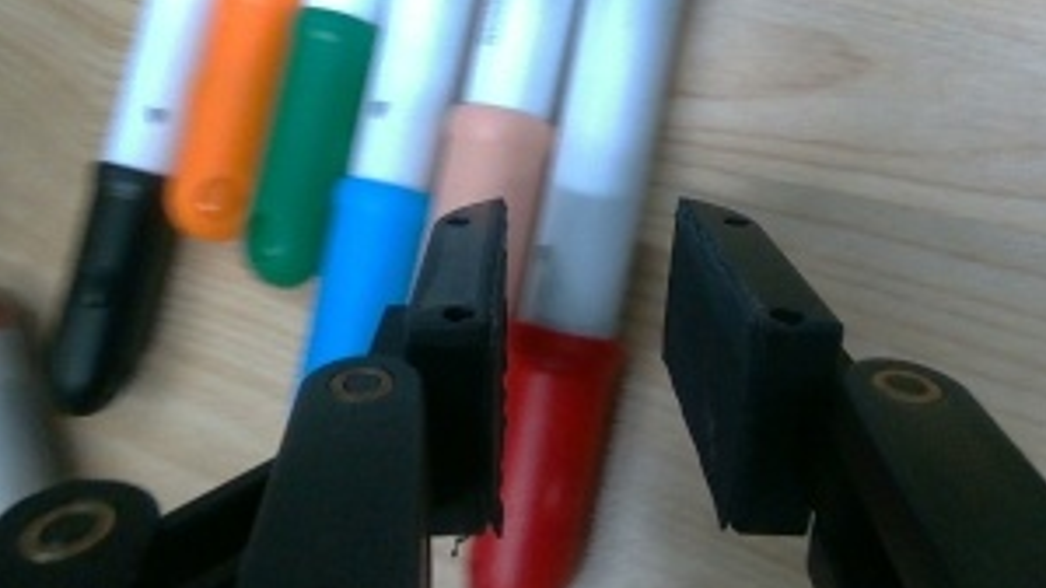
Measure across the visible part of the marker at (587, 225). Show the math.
Actual span ≈ 1.4 cm
Opposite edges: (543, 217), (636, 234)
Span in pixels = √((636 - 543)² + (234 - 217)²) = 95 px
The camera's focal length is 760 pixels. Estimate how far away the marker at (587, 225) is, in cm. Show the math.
Distance = focal length × actual span / span in pixels = 760 × 1.4 / 95 = 11.2 cm
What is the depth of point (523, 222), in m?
0.12
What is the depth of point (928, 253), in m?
0.11
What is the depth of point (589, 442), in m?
0.11
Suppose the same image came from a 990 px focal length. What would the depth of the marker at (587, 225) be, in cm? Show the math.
Distance = focal length × actual span / span in pixels = 990 × 1.4 / 95 = 14.6 cm
